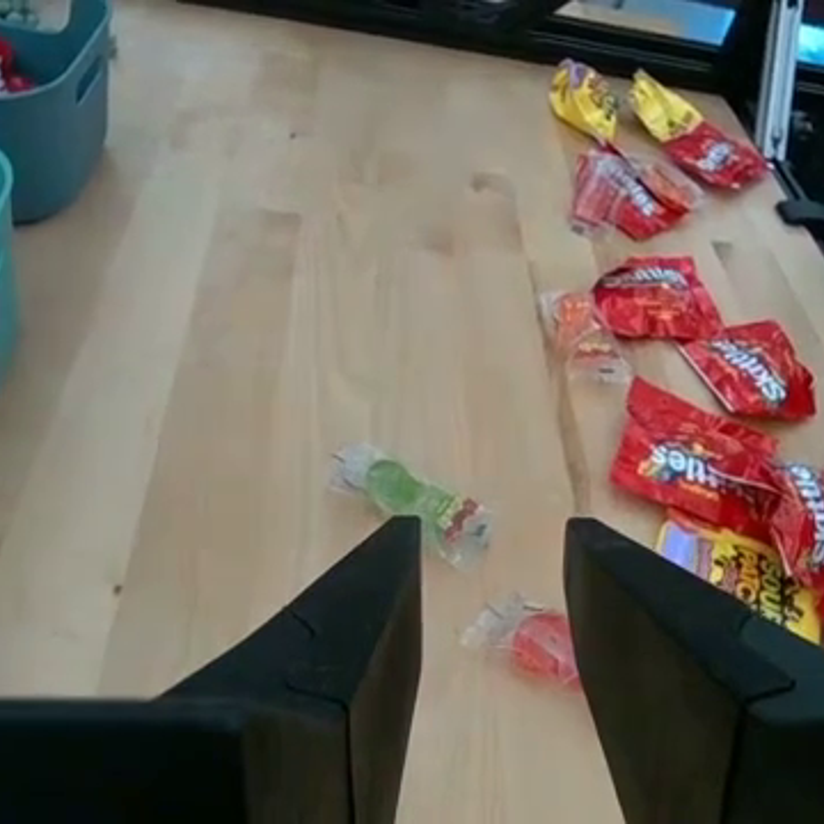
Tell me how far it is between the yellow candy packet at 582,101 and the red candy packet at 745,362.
around 28.2 centimetres
